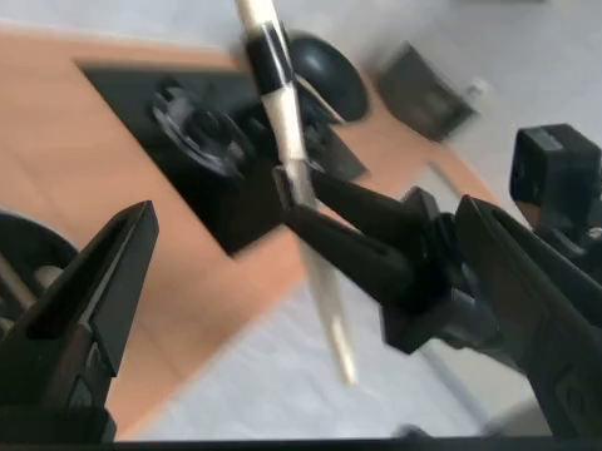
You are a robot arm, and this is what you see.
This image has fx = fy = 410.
1. Let me know the depth of pixel (453, 171).
A: 148.0 centimeters
B: 74.7 centimeters
C: 37.6 centimeters
D: 19.0 centimeters
A
2. Which object has the greater depth, pixel (285, 406) or pixel (119, 168)?
A: pixel (285, 406)
B: pixel (119, 168)
A
3. From the camera's point of view, is pixel (236, 406) or pixel (203, 293) farther away?
A: pixel (203, 293)
B: pixel (236, 406)
B
4. From the camera, how far is pixel (21, 193)?
A: 157.3 centimeters
B: 43.7 centimeters
C: 82.9 centimeters
B
5. What's the range from the camera to pixel (132, 140)?
A: 89.5 centimeters
B: 61.2 centimeters
C: 41.8 centimeters
B
6. How far from pixel (21, 193) is pixel (132, 140)?
A: 11.4 centimeters
B: 20.6 centimeters
B
7. Pixel (453, 171) from pixel (203, 293), distance?
A: 46.6 centimeters
B: 74.3 centimeters
C: 118.7 centimeters
C
